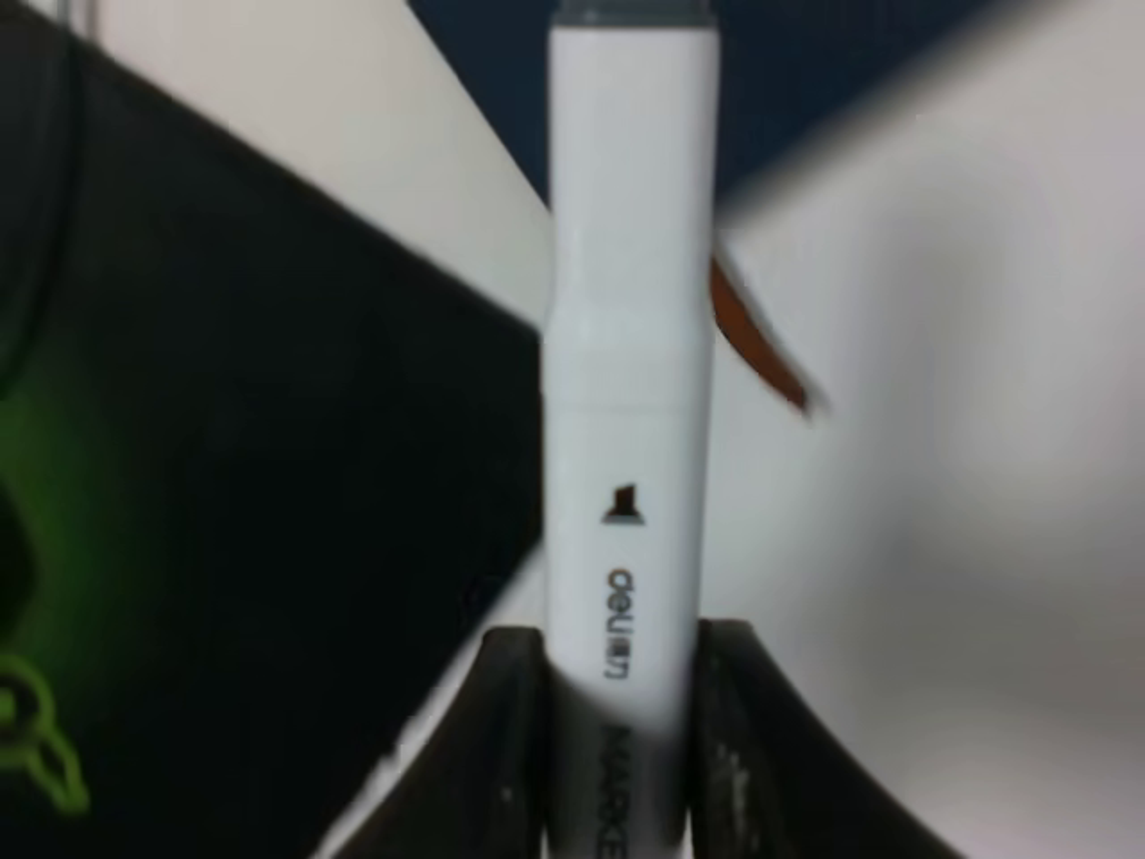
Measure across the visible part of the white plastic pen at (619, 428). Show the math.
Actual span ≈ 1.4 cm
Edge pixels: (546, 427), (705, 430)
Span in pixels = √((705 - 546)² + (430 - 427)²) = 159 px
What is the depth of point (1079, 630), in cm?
25.2
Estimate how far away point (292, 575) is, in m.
0.25
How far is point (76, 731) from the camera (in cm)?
26.8
